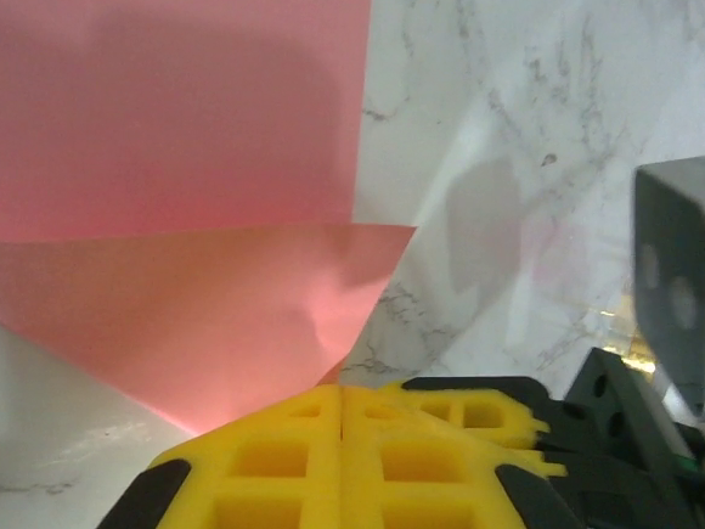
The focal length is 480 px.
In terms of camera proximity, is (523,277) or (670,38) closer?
(523,277)

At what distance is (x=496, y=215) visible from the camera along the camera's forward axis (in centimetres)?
18.6

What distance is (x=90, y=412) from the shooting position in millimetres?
87

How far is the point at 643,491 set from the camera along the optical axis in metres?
0.095

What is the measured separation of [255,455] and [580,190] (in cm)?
23.1

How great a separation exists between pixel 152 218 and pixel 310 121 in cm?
4.3

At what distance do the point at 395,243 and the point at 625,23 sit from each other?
0.199 meters

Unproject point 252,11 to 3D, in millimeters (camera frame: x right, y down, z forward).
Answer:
(-20, -50, 93)

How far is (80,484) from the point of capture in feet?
0.289

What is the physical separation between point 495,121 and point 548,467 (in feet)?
0.384

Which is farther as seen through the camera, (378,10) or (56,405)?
(378,10)

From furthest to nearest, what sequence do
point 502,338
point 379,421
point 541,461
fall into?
1. point 502,338
2. point 541,461
3. point 379,421

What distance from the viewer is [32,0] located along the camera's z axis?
6.7 centimetres

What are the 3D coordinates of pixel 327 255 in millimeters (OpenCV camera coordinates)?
(-6, -2, 119)

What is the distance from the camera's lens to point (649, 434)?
0.111 metres

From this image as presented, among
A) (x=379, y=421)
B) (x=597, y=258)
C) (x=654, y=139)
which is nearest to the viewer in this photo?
(x=379, y=421)

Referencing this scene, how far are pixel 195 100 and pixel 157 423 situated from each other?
0.066 metres

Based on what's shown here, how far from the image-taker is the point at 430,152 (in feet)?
0.479

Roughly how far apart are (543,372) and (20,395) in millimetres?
256

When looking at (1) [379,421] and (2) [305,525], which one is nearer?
(2) [305,525]

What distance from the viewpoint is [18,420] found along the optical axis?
3.06 inches

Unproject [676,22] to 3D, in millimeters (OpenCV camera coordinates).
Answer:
(207, -155, 308)

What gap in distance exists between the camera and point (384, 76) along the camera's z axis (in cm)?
12.4
